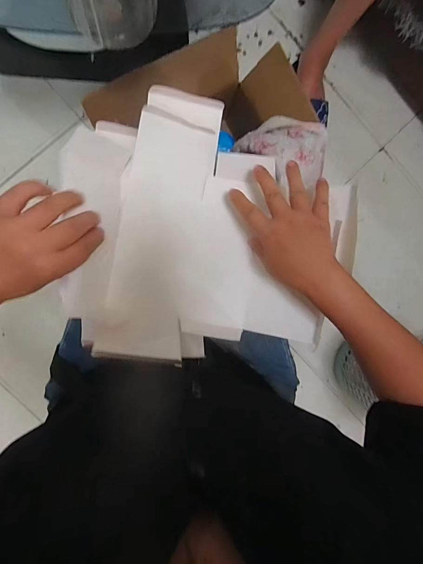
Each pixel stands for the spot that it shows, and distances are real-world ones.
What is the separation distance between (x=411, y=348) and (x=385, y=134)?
84.1 cm

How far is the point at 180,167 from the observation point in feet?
1.380

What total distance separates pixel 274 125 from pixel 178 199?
1.181 ft

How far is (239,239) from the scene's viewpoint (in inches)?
17.39

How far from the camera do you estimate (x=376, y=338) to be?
1.118ft

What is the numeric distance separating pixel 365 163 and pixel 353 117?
5.09 inches

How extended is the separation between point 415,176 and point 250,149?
0.627 meters

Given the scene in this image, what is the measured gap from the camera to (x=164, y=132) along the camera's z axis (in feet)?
1.333

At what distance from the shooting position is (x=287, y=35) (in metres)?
0.884

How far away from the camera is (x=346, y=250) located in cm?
39.2

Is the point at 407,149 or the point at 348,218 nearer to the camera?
the point at 348,218

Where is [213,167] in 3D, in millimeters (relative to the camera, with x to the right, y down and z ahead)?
(2, -156, 435)

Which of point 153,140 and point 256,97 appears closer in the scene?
point 153,140

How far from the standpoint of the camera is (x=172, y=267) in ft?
1.405

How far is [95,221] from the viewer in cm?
35.0

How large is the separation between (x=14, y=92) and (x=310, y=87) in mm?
750

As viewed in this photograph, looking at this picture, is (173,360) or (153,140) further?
(153,140)

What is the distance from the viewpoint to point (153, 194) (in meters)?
0.420

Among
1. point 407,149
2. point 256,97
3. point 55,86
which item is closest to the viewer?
point 256,97

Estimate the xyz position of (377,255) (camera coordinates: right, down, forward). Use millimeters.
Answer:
(485, -77, 937)

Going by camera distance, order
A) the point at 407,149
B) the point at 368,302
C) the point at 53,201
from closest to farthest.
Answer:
1. the point at 53,201
2. the point at 368,302
3. the point at 407,149

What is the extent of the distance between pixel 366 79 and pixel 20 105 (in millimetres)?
938

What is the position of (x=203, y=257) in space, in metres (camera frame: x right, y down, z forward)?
(-0.010, -0.033, 0.437)
